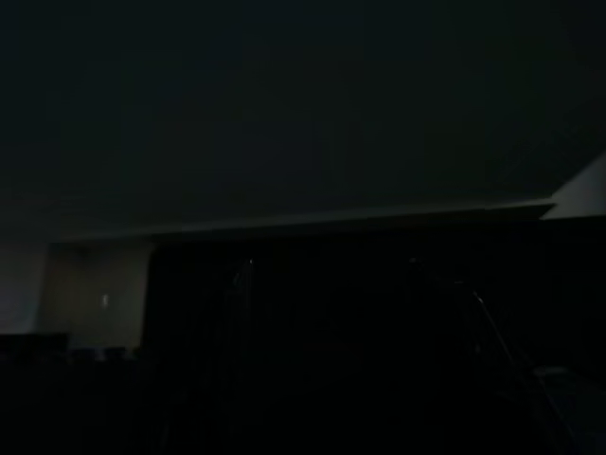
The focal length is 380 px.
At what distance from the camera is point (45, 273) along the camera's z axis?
817 mm

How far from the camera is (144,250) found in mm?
834

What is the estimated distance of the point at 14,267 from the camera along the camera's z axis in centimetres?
80.3
